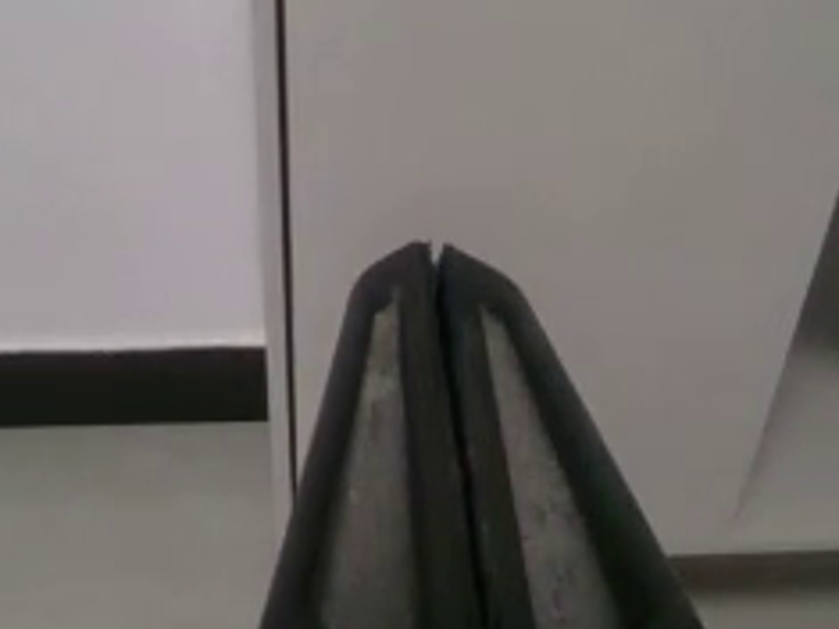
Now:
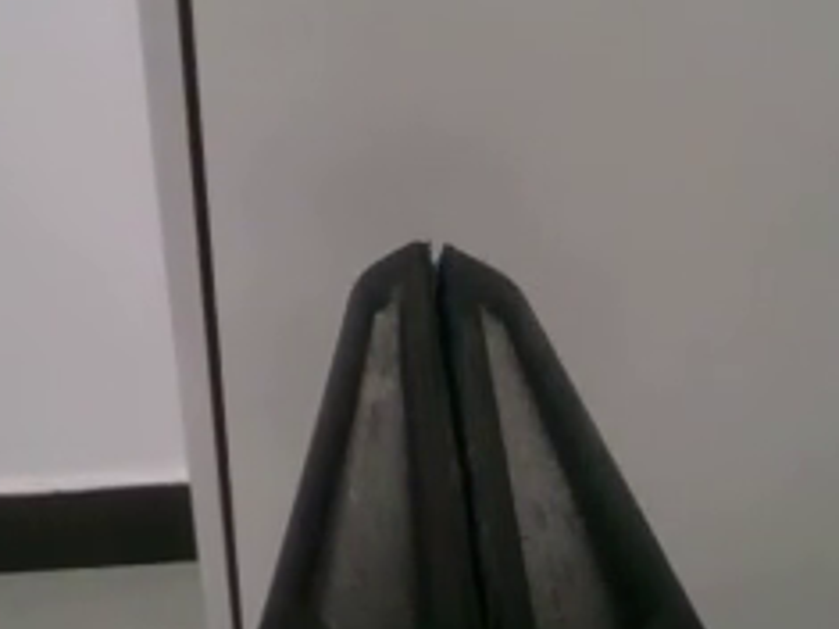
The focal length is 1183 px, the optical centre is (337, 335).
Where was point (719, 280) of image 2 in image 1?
[658, 73]
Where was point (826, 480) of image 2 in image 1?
[747, 253]
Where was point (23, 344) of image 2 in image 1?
[112, 213]
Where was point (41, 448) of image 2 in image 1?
[121, 310]
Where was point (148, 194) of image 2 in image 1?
[223, 82]
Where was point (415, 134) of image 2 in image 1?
out of view
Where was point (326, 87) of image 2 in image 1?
out of view
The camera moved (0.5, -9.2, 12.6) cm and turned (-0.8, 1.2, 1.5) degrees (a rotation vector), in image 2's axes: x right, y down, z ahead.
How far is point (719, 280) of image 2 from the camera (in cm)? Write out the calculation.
Same point in image 1: (658, 73)
Lens distortion: small
Without the rotation = (658, 73) rotated by (0.8, -1.2, -1.5) degrees = (625, 49)
Parallax in y = 49 - 280 = -231 px
Pixels from centre = 49 - 335 = -286 px
Depth = (focal length * move down - pixels from centre * move ahead) / parallax = (1183 * (-9.2) - (-286) * 12.6) / (-231) = (-10883.6 - (-3603.6)) / (-231) = -7280 / (-231) = 31.5 cm
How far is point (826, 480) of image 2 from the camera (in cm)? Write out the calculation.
Same point in image 1: (747, 253)
Lens distortion: small
Without the rotation = (747, 253) rotated by (0.8, -1.2, -1.5) degrees = (717, 227)
Parallax in y = 227 - 480 = -253 px
Pixels from centre = 227 - 335 = -108 px
Depth = (focal length * move down - pixels from centre * move ahead) / parallax = (1183 * (-9.2) - (-108) * 12.6) / (-253) = (-10883.6 - (-1360.8)) / (-253) = -9522.8 / (-253) = 37.6 cm
